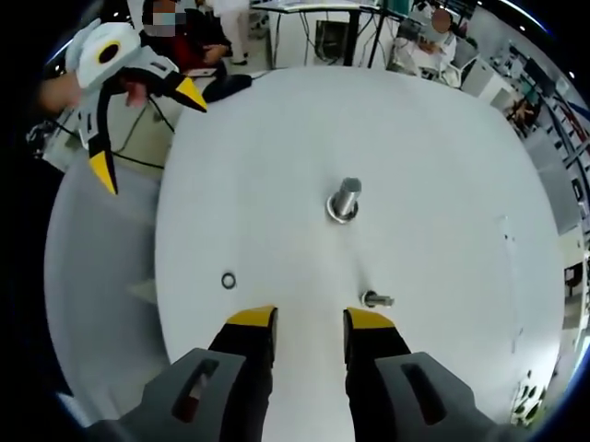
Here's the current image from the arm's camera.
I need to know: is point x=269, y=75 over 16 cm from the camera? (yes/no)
yes
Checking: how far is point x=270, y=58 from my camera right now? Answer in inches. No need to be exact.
51 in
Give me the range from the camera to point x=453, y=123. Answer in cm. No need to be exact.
30 cm
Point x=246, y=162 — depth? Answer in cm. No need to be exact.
25 cm
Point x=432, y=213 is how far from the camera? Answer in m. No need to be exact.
0.23 m
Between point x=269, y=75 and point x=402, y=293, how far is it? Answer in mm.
474 mm
